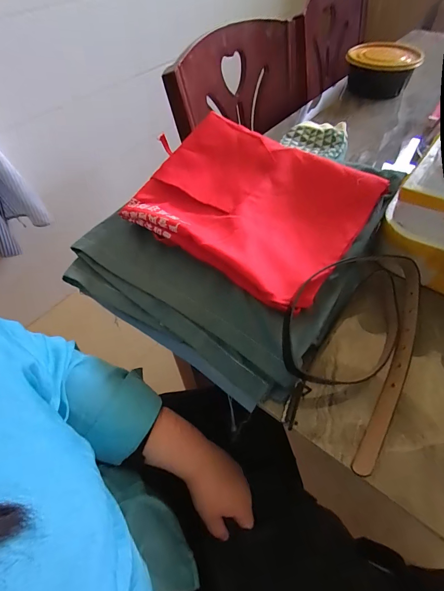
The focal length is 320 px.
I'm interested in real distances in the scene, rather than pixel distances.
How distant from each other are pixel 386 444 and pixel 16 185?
121.3 cm

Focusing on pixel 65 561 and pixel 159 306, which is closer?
pixel 65 561

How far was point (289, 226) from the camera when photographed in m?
0.433

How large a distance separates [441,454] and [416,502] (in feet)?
0.180

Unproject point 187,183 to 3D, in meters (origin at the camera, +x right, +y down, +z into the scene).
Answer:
(-0.053, -0.171, 0.487)

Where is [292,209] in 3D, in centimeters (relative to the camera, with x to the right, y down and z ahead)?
(10.0, -12.3, 45.5)

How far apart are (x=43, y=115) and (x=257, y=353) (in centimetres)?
126.1

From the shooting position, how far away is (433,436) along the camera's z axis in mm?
316

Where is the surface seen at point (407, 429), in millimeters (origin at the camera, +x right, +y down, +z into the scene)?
(186, 134, 320)

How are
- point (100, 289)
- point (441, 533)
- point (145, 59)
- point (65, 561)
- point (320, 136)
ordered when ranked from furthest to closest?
point (145, 59)
point (320, 136)
point (100, 289)
point (441, 533)
point (65, 561)

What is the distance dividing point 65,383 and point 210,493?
223 mm

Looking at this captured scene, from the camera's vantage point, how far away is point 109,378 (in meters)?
0.385

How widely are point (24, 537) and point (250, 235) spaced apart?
354mm

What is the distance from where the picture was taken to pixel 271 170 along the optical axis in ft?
1.605

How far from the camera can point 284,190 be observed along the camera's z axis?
474 mm

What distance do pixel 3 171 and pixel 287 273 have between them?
1.044m

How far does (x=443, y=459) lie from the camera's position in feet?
0.995

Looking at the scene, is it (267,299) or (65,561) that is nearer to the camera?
(65,561)

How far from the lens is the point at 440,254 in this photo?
1.293 ft

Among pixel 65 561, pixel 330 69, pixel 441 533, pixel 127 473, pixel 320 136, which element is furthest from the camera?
pixel 330 69

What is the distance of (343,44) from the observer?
100.1 cm

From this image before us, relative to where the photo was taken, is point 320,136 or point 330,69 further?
point 330,69

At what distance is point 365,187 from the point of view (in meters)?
0.439
